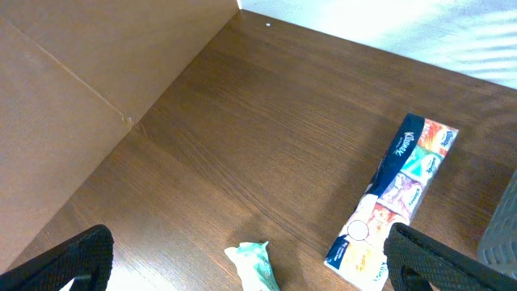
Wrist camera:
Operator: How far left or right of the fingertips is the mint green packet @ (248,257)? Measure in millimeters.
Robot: 15 millimeters left
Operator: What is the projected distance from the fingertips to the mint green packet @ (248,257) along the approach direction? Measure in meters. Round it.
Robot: approximately 0.20 meters
